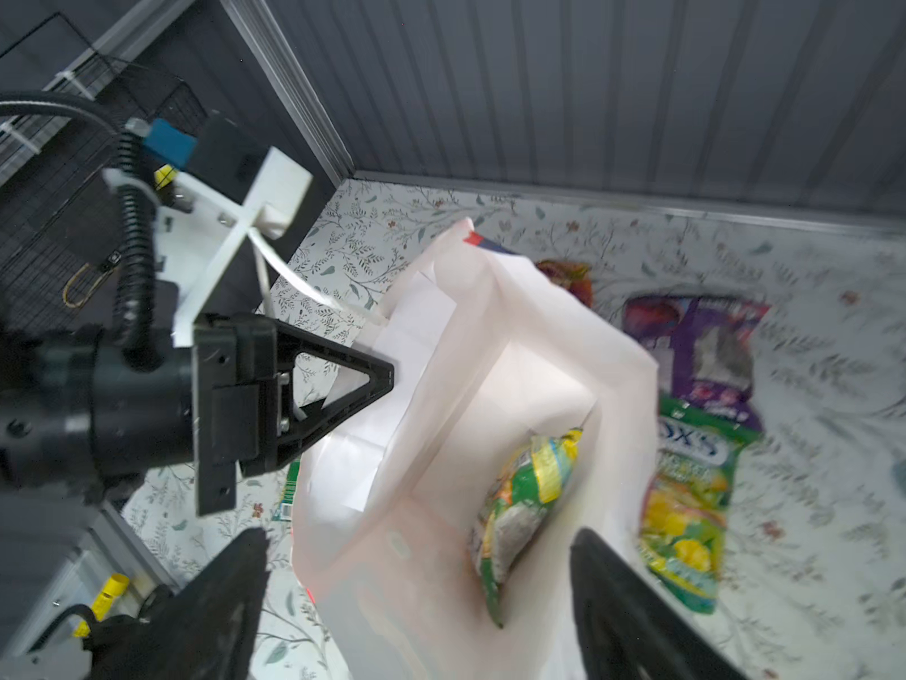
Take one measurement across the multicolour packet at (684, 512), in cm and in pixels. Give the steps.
Physical span ≈ 15.1 cm
Edge pixels: (666, 586), (710, 415)
Span in pixels = √((710 − 666)² + (586 − 415)²) = 177 px
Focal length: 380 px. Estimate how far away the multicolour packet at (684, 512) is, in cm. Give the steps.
Distance = focal length × physical span ÷ span in pixels = 380 × 15.1 ÷ 177 = 32.4 cm
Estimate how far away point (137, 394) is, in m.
0.146
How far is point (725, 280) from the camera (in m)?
0.454
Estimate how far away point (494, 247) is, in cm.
20.4
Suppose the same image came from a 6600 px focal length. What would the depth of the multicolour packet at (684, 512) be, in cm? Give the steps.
Distance = focal length × physical span ÷ span in pixels = 6600 × 15.1 ÷ 177 = 563.1 cm
